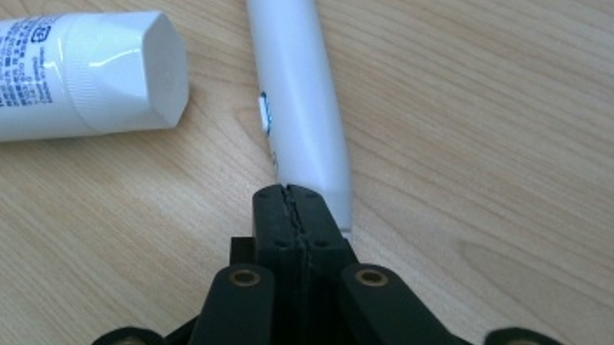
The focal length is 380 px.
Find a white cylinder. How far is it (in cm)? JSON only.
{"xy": [79, 74], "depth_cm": 11.0}
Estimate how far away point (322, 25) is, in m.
0.151
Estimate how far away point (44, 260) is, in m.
0.131
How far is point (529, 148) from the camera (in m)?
0.128
